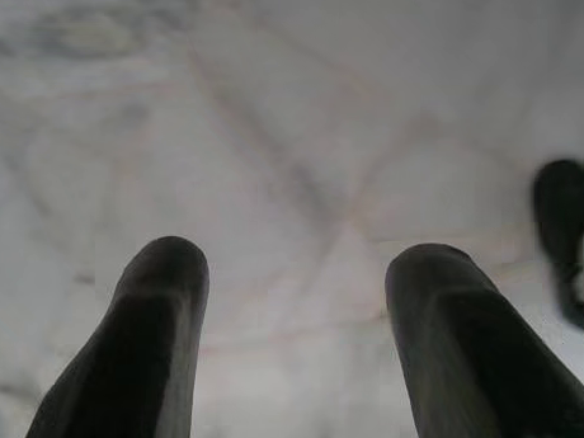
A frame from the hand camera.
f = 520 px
Which has the larger depth value, point (307,337) or point (39,244)? Answer in JSON. -> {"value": "point (39,244)"}
How far from point (265,154) is point (230,19)? [cm] Answer in JSON. -> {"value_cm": 17.6}
Guess how far point (230,19) is from the lens. [cm] Answer in JSON. -> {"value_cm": 66.4}
From this vantage point, how far off is point (99,147)? [cm] Answer in JSON. -> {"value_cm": 73.7}
